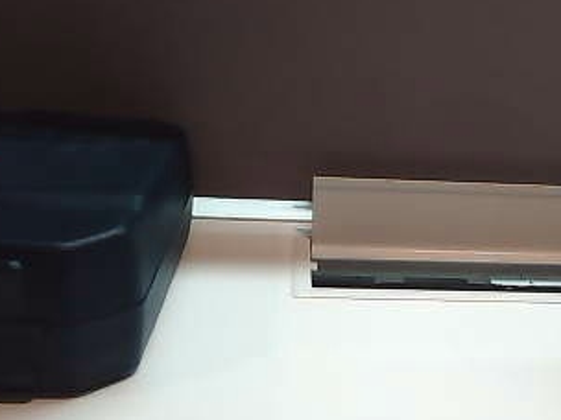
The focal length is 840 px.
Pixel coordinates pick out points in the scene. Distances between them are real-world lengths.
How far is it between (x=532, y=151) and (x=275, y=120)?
0.213m

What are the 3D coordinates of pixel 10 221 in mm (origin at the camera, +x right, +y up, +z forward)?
(-136, -7, 453)

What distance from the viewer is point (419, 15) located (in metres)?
0.646

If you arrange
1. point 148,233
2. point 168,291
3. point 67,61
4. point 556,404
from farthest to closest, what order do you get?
point 67,61 → point 168,291 → point 148,233 → point 556,404

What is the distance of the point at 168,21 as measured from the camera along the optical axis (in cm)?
65.7

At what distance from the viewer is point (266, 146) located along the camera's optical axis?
691 millimetres

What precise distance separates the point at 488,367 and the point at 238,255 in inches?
9.17

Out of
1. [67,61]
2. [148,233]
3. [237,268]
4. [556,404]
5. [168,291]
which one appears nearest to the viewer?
[556,404]

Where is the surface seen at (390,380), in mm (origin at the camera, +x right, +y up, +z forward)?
(62, -98, 473)

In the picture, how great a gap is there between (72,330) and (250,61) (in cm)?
29.4

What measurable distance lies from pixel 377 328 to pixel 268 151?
212 mm

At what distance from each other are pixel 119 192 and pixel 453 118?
296mm

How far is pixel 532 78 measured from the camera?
66.0 cm

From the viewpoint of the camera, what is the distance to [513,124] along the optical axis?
0.675 metres

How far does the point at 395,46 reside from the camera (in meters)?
0.656

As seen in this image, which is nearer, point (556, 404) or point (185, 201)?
point (556, 404)

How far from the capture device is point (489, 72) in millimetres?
660

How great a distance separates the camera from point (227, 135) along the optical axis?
688 mm

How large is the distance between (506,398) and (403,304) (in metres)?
0.130

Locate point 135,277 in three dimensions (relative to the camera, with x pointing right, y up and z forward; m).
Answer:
(-0.077, -0.037, 0.465)

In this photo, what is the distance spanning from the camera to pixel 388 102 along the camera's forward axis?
0.673m

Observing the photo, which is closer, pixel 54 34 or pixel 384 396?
pixel 384 396

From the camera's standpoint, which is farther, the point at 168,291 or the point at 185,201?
the point at 185,201
